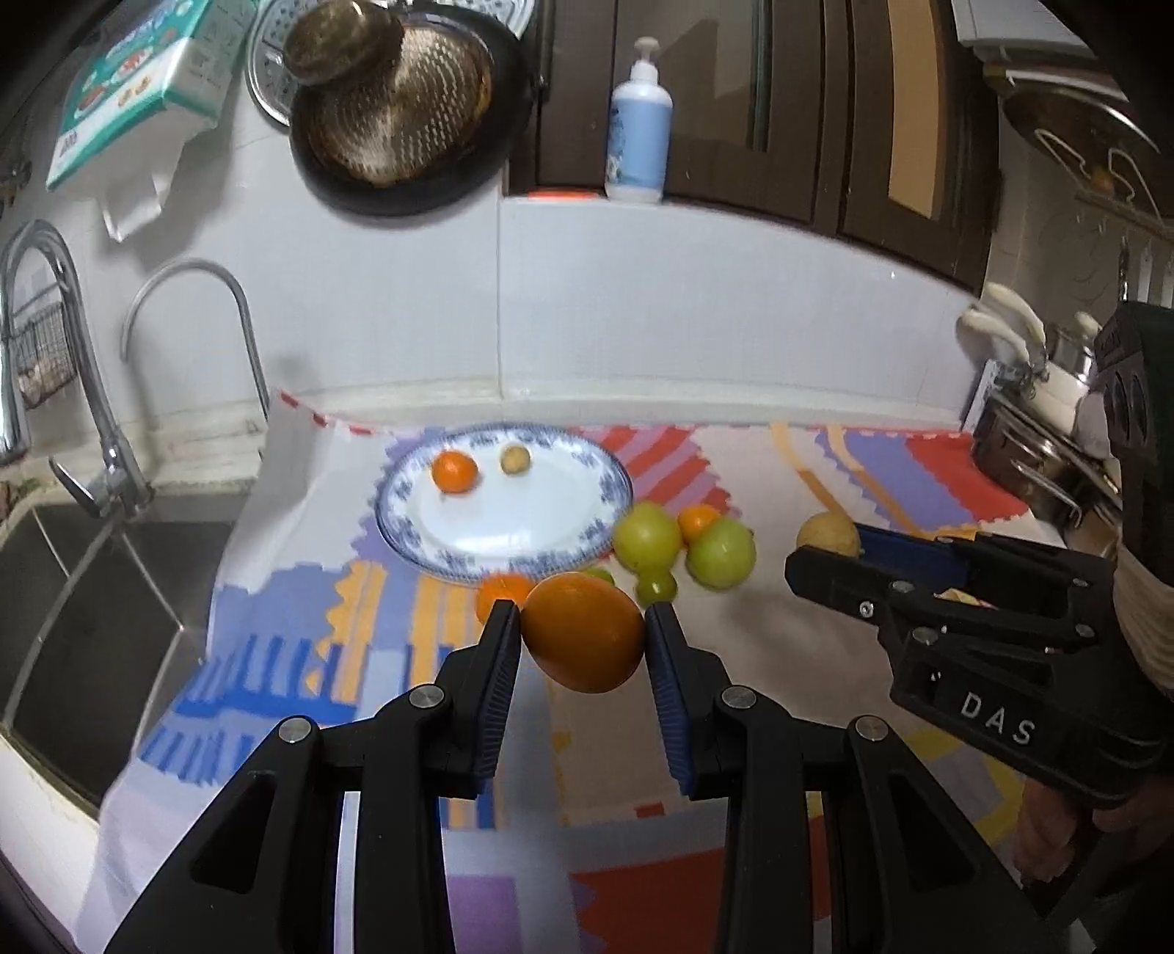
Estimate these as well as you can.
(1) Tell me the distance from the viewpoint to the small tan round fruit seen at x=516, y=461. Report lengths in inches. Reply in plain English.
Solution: From the lens, the small tan round fruit seen at x=516, y=461 is about 15.8 in away.
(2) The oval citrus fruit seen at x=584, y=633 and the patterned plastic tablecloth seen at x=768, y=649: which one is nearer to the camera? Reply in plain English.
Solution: Between the oval citrus fruit seen at x=584, y=633 and the patterned plastic tablecloth seen at x=768, y=649, the one that comes first in depth is the oval citrus fruit.
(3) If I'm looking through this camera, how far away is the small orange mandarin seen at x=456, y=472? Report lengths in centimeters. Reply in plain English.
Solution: Along the camera's viewing axis, the small orange mandarin seen at x=456, y=472 is 36.4 cm out.
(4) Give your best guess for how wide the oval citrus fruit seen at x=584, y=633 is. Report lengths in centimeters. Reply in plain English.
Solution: The width of the oval citrus fruit seen at x=584, y=633 is 3.4 cm.
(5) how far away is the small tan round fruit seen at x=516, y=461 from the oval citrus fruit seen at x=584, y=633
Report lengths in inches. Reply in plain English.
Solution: The distance separating the oval citrus fruit seen at x=584, y=633 and the small tan round fruit seen at x=516, y=461 is roughly 12.2 in.
